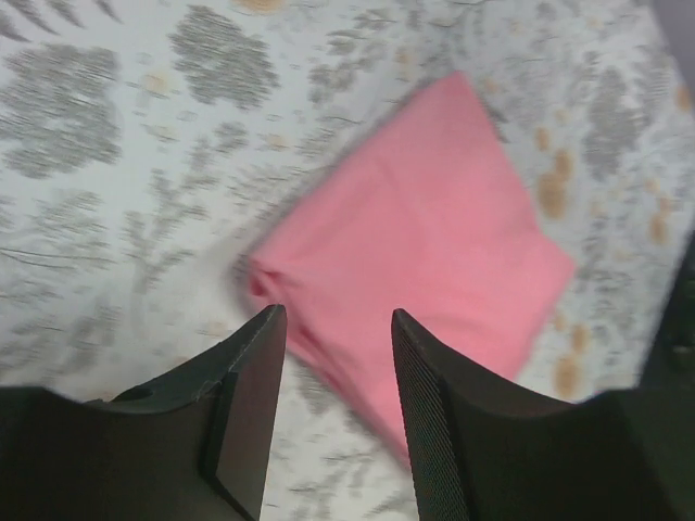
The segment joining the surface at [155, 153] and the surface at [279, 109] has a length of eighty-one millimetres.
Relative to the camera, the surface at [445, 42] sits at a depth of three hundred forty-four millimetres.
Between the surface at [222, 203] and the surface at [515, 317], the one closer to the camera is the surface at [222, 203].
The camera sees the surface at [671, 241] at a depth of five hundred forty-one millimetres.
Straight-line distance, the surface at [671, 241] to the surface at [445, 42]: four hundred twenty-one millimetres.
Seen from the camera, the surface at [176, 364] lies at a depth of two hundred twenty millimetres.
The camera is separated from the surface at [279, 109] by two hundred sixty-two millimetres.
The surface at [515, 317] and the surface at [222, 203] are two hundred thirty-two millimetres apart.
